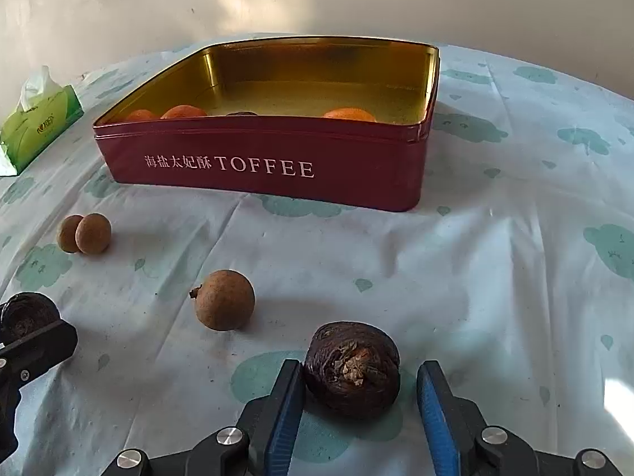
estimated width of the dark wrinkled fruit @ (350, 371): 3.2 cm.
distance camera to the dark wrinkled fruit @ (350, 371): 10.9 cm.
